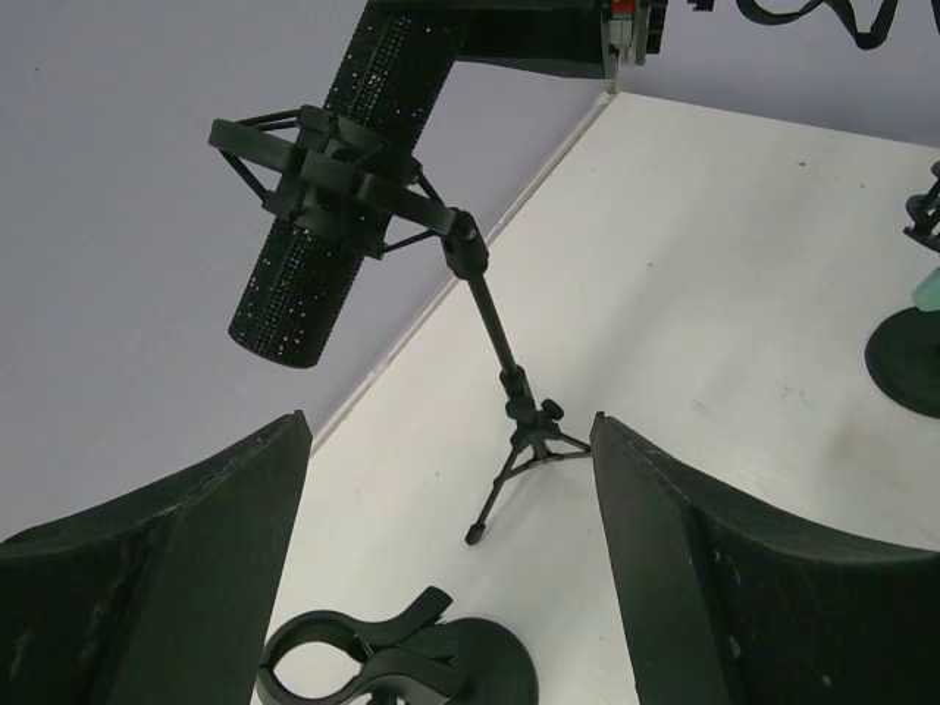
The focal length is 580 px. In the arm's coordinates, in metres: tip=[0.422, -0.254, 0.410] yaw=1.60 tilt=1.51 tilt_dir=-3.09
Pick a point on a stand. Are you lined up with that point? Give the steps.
Stand: at (508, 367)
Going straight down, the gripper lands at: (609, 663)
Offset right in the image ~ -0.029 m
Offset up in the image ~ 0.167 m
Image right, in the arm's axes = (cos(yaw), sin(yaw)) = (cos(1.60), sin(1.60)) = (-0.029, 1.000)
Image up, in the arm's axes = (-sin(yaw), cos(yaw)) = (-1.000, -0.029)
Move = offset right * image right + offset up * image up = -0.029 * (-0.029, 1.000) + 0.167 * (-1.000, -0.029) = (-0.166, -0.034) m
Goal = tip + move = (0.422, -0.254) + (-0.166, -0.034) = (0.256, -0.288) m
Distance to move = sqrt((-0.166)**2 + (-0.034)**2) = 0.169 m
Lined up (within 0.02 m)? 0.169 >= 0.02, so no
